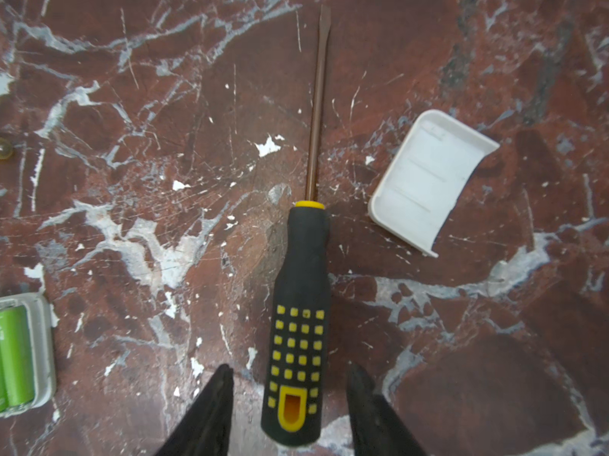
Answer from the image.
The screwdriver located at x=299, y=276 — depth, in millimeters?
About 109 mm.

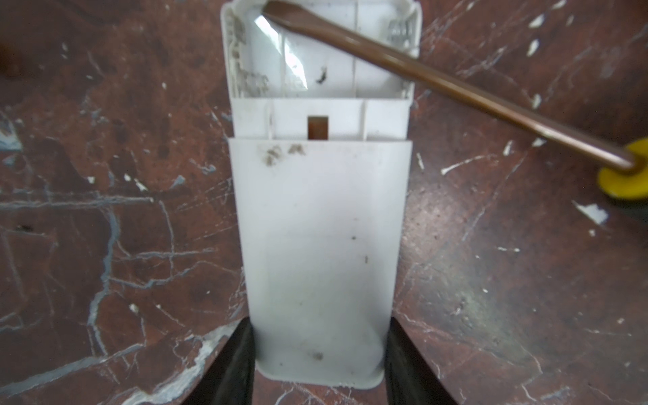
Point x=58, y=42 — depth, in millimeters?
About 76 mm.

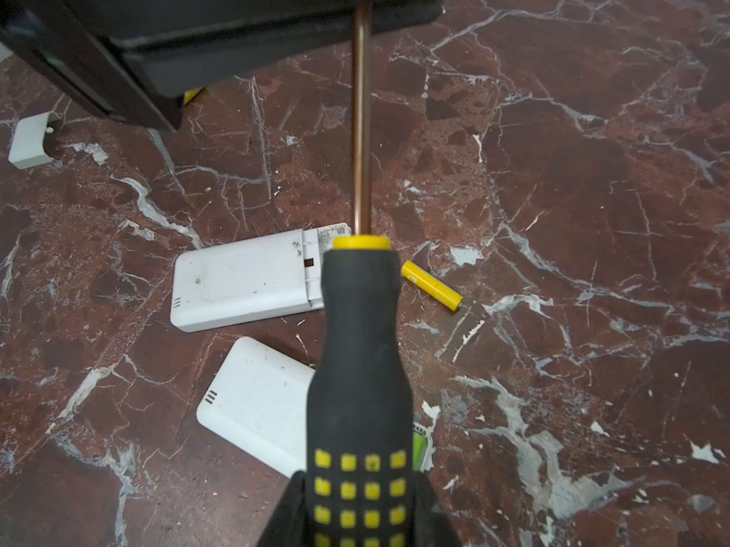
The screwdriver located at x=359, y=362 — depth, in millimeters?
About 68 mm.

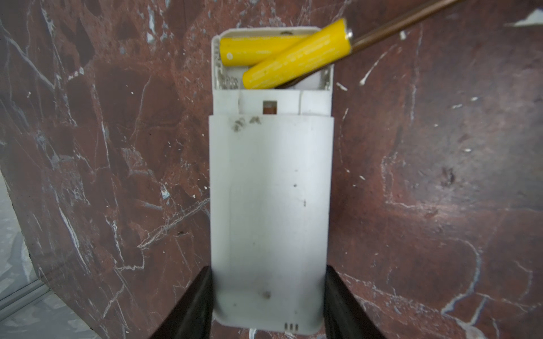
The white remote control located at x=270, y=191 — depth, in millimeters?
About 77 mm.

